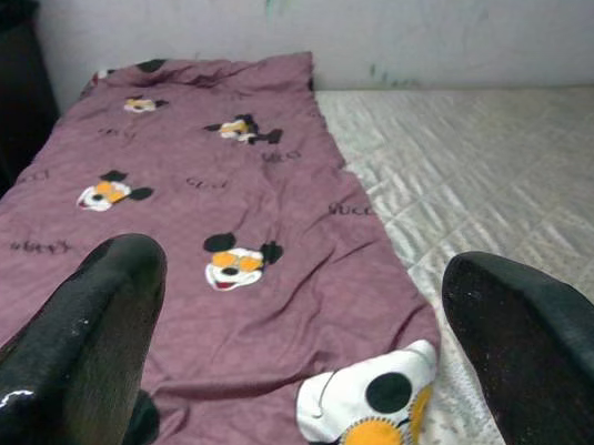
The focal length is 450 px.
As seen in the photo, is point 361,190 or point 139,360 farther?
point 361,190

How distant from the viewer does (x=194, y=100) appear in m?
1.216

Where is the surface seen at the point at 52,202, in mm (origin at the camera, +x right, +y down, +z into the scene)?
(-447, -37, 795)

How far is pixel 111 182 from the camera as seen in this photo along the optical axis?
2.799ft

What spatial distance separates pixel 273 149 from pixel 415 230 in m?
0.383

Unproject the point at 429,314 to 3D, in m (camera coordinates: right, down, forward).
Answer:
(0.164, 0.115, 0.560)

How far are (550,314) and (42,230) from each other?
807 mm

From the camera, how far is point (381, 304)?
58.4 centimetres

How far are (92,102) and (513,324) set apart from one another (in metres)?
1.285

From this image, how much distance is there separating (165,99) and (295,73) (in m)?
0.369

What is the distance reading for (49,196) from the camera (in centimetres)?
80.8

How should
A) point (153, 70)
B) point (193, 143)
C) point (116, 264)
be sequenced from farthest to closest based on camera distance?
point (153, 70), point (193, 143), point (116, 264)

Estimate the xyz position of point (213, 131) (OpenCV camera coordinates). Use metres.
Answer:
(-0.198, -0.215, 1.055)

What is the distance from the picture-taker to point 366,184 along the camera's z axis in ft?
2.959

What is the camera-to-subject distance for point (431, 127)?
1.173 m

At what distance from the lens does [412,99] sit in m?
1.356

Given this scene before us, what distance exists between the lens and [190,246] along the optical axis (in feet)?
2.307

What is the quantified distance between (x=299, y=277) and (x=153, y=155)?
1.614 ft

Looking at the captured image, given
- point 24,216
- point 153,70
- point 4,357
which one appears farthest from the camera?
point 153,70

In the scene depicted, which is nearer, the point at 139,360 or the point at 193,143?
the point at 139,360

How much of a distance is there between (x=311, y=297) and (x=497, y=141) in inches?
29.31

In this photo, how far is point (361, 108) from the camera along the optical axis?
1.280 meters

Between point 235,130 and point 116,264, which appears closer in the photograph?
point 116,264
